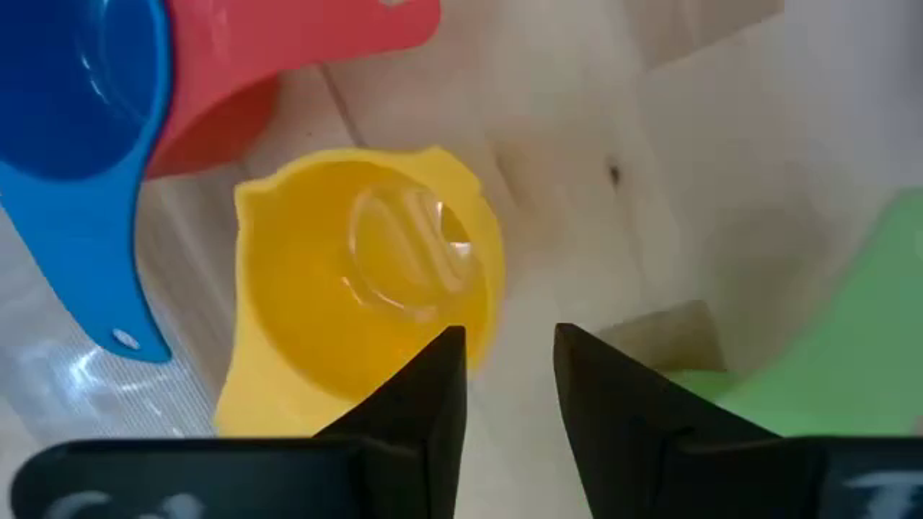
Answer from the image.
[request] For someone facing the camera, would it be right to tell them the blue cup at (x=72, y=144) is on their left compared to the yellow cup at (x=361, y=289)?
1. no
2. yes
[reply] 1.
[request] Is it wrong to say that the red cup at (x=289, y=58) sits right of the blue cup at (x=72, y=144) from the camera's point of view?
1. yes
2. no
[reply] 2.
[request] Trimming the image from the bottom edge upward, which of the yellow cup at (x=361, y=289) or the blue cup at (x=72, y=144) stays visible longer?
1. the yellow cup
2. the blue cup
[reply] 2.
